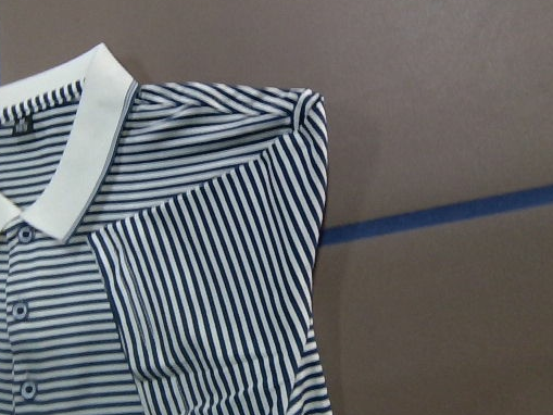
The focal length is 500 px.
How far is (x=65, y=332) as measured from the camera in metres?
0.311

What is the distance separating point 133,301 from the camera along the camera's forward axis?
0.304 metres

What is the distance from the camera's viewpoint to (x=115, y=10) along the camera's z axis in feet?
1.179

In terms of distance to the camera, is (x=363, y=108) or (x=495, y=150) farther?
(x=363, y=108)

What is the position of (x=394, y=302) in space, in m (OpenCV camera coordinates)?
(0.064, 0.052, 0.273)

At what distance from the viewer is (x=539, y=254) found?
25.9 centimetres

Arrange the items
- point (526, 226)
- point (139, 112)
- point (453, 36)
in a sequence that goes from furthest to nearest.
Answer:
point (139, 112)
point (453, 36)
point (526, 226)

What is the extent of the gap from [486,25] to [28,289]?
0.320 m

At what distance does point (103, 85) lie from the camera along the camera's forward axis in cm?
33.3

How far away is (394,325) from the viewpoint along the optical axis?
0.888 feet

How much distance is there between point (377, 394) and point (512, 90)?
18.2 centimetres

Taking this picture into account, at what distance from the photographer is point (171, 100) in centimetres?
32.6

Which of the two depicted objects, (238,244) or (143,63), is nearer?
(238,244)

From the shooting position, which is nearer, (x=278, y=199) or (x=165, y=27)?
(x=278, y=199)

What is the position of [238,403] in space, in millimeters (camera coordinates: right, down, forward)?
(-21, 109, 278)

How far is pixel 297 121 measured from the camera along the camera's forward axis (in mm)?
294

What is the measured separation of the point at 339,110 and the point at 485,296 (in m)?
0.133

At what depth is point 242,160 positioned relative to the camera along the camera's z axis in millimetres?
308

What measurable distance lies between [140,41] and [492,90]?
23.1 centimetres

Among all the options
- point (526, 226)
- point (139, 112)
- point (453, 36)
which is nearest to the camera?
point (526, 226)

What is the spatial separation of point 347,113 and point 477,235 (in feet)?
0.333

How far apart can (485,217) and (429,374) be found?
88 mm

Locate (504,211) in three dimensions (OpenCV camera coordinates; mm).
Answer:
(122, 2, 267)
